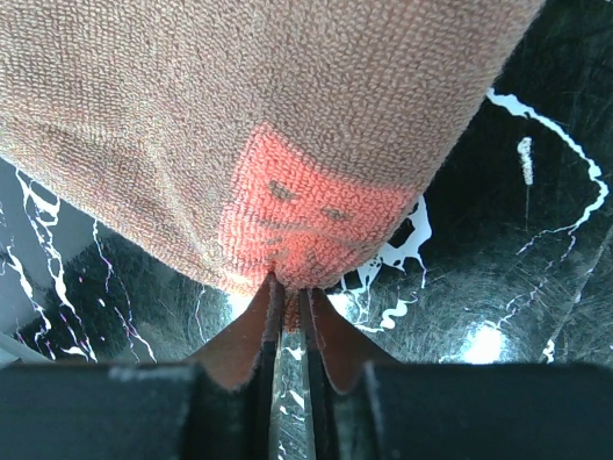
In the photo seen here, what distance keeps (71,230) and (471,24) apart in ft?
0.60

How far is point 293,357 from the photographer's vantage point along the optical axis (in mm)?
174

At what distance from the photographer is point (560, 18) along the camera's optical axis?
0.09 m

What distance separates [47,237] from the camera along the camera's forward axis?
0.21 meters

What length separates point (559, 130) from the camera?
97 mm

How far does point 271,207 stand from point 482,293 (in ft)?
0.20

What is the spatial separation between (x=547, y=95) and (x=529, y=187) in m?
0.02

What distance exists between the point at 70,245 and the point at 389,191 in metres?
0.16

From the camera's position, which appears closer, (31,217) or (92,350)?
(31,217)

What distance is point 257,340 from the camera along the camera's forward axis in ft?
0.30

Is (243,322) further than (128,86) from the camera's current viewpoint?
No

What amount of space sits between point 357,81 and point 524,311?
0.07m

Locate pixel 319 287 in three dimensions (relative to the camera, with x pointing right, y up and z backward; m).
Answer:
(0.004, -0.017, -0.136)

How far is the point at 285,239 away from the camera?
0.13m

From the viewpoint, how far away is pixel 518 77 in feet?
0.31

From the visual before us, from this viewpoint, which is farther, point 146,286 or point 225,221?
point 146,286

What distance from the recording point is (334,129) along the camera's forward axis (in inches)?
4.14

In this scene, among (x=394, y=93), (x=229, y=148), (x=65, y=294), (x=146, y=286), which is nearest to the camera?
(x=394, y=93)

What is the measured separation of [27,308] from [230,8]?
0.24 meters

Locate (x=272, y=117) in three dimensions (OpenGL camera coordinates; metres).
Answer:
(-0.008, 0.027, -0.109)

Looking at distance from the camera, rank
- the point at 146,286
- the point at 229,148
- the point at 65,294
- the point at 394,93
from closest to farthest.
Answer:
the point at 394,93 < the point at 229,148 < the point at 146,286 < the point at 65,294

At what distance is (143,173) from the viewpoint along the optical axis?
0.455 ft

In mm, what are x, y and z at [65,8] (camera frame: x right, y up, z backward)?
(-62, 56, -113)
